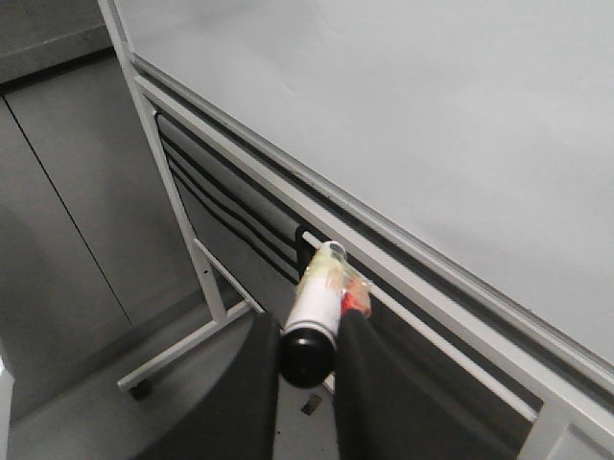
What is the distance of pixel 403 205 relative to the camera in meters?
0.366

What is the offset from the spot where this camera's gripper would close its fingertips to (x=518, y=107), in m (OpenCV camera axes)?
(0.108, -0.091, 0.132)

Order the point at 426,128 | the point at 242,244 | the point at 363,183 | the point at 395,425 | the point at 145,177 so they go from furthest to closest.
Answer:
1. the point at 145,177
2. the point at 242,244
3. the point at 363,183
4. the point at 426,128
5. the point at 395,425

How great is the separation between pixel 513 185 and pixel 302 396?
3.471 feet

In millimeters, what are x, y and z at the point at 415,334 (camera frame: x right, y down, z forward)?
(102, 111, 456)

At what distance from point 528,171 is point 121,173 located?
86.9 cm

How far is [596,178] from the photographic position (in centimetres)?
23.4

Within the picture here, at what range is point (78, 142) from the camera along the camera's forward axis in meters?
0.872

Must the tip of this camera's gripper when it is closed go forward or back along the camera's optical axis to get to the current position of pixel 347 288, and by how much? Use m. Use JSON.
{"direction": "forward", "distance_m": 0.025}

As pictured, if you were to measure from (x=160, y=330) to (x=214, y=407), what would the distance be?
1326 millimetres

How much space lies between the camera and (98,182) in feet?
3.101

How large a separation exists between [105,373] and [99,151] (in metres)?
0.663

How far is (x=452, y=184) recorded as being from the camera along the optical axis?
12.33 inches

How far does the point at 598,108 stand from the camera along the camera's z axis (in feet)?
0.716

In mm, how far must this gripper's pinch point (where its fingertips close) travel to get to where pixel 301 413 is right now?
1153

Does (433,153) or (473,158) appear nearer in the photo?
(473,158)

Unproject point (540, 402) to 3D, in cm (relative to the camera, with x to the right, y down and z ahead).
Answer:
(17.6, 14.1, 36.4)

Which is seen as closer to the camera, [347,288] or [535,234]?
[347,288]

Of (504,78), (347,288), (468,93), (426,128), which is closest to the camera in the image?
(347,288)

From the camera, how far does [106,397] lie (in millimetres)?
1240

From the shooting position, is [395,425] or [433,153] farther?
[433,153]

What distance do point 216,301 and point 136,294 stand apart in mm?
197

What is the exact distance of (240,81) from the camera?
485mm

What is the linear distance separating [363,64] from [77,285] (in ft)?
3.141

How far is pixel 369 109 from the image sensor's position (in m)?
0.342

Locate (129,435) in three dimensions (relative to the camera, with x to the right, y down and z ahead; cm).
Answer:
(-44.4, 53.0, 116.4)

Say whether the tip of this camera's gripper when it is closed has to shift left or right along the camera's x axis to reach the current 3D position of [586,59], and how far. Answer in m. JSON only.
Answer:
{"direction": "right", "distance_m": 0.123}
